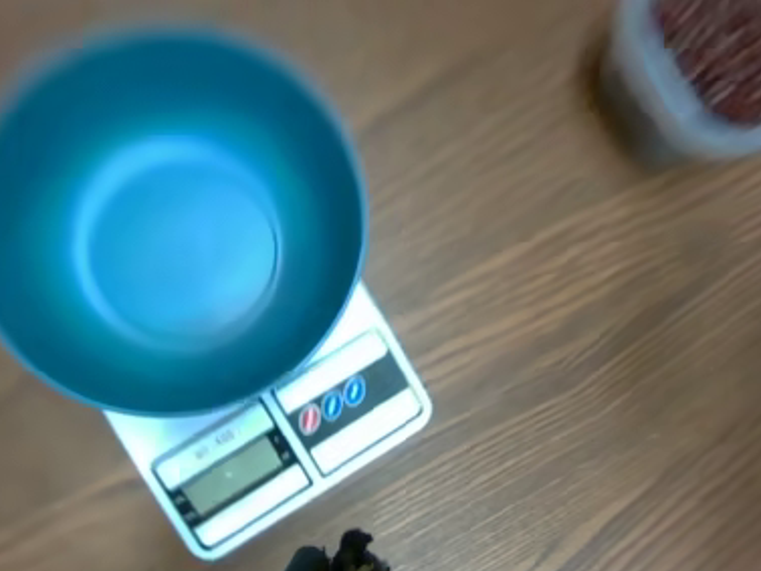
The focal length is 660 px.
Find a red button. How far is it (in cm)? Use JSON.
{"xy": [311, 418], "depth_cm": 35.5}
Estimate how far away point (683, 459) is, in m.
0.399
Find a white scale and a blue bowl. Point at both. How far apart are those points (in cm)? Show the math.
White scale: at (235, 465), depth ≈ 34.7 cm
Blue bowl: at (164, 233), depth ≈ 33.3 cm
Difference in the image plane ≈ 12.5 cm
Depth difference = 34.7 − 33.3 = 1.4 cm
Straight-line distance = √(difference in the image plane² + depth difference²) = √(12.5² + 1.4²) = 12.6 cm
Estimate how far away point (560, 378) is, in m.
0.394
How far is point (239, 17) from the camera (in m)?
0.391
